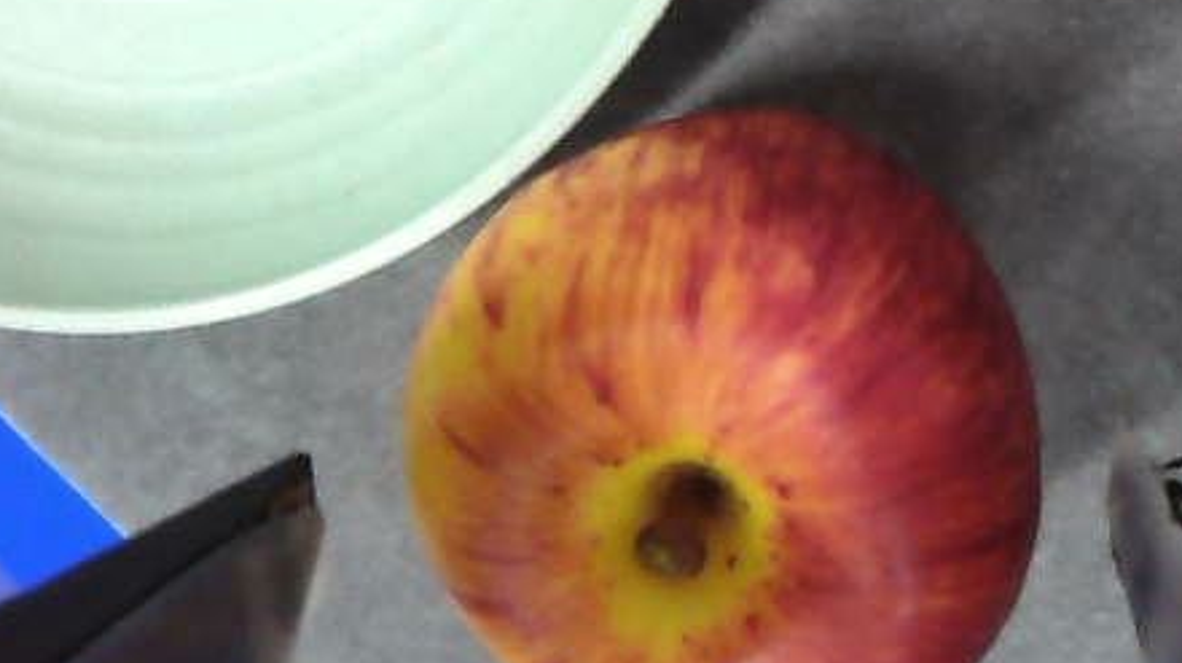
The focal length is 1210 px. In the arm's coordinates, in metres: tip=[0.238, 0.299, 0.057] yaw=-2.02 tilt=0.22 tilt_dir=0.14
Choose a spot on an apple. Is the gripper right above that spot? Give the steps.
Apple: pixel (723, 433)
Where the gripper would land: (724, 490)
Gap right in the image ~ 0.002 m
Gap up in the image ~ 0.013 m
Image right, in the arm's axes = (cos(yaw), sin(yaw)) = (cos(-2.02), sin(-2.02)) = (-0.434, -0.901)
Image up, in the arm's axes = (-sin(yaw), cos(yaw)) = (0.901, -0.434)
Move = gap right * image right + gap up * image up = 0.002 * (-0.434, -0.901) + 0.013 * (0.901, -0.434) = (0.011, -0.007) m
Goal = tip + move = (0.238, 0.299) + (0.011, -0.007) = (0.249, 0.292) m
Distance to move = sqrt(0.011**2 + (-0.007)**2) = 0.013 m
Lined up (within 0.02 m)? 0.013 < 0.02, so yes
